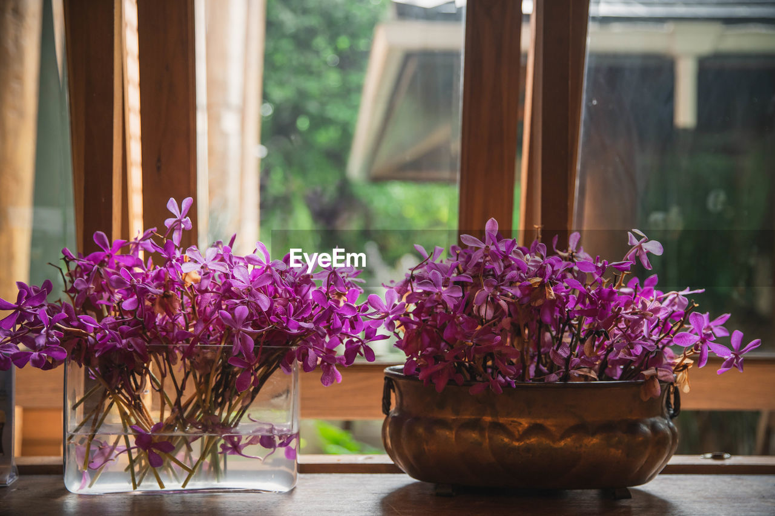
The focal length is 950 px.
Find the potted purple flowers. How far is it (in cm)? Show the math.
Location: (539, 365)
Edge pixels: (387, 371), (756, 346)
Size in pixels = √((756 − 387)² + (371 − 346)²) = 370 px
Actual size ≈ 35.0 cm
Depth = focal length × actual size ÷ size in pixels = 950 × 35.0 ÷ 370 = 89.9 cm
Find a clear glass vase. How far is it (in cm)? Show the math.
Location: (183, 424)
Edge pixels: (64, 432), (296, 417)
Size in pixels = √((296 − 64)² + (432 − 417)²) = 232 px
Actual size ≈ 22.4 cm
Depth = focal length × actual size ÷ size in pixels = 950 × 22.4 ÷ 232 = 91.7 cm
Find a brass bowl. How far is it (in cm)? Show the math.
Location: (531, 433)
Edge pixels: (382, 431), (677, 438)
Size in pixels = √((677 − 382)² + (438 − 431)²) = 295 px
Actual size ≈ 27.7 cm
Depth = focal length × actual size ÷ size in pixels = 950 × 27.7 ÷ 295 = 89.2 cm
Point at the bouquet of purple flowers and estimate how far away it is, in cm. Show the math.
Location: (548, 319)
Edge pixels: (369, 303), (756, 340)
Size in pixels = √((756 − 369)² + (340 − 303)²) = 389 px
Actual size ≈ 37.0 cm
Depth = focal length × actual size ÷ size in pixels = 950 × 37.0 ÷ 389 = 90.4 cm
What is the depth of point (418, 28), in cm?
129.4
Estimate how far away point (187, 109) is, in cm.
111.8
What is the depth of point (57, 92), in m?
1.21
